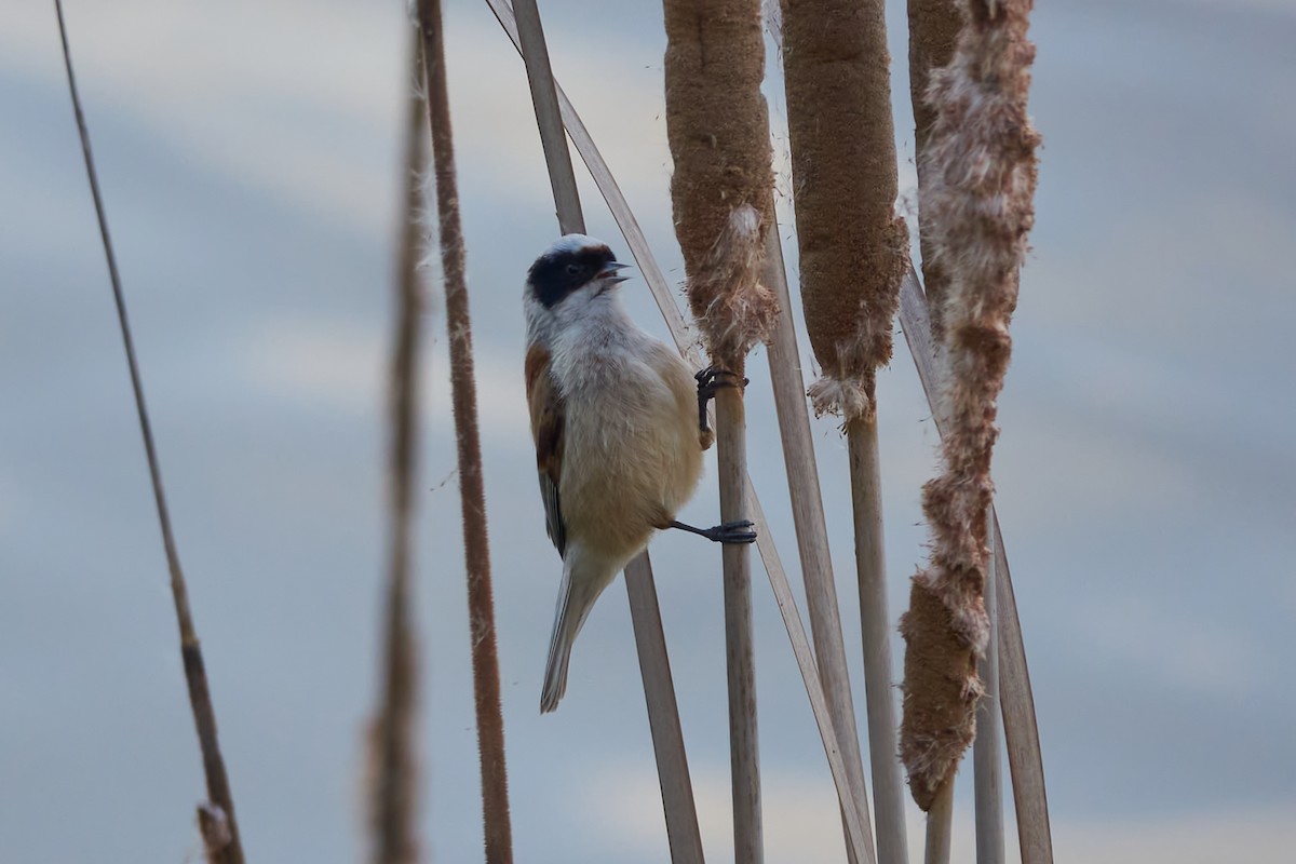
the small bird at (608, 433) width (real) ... 0.038 m
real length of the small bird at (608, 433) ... 0.100 m
